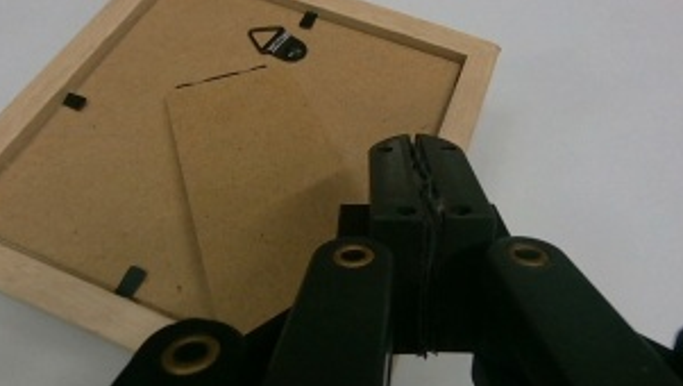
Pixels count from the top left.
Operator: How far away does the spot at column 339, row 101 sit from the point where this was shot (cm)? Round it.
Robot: 14
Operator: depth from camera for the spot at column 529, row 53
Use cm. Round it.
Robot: 19
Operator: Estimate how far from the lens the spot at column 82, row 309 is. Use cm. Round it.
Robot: 11
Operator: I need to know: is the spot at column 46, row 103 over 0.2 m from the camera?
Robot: no
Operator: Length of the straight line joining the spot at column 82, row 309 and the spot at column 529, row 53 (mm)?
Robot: 174
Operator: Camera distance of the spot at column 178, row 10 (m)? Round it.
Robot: 0.16
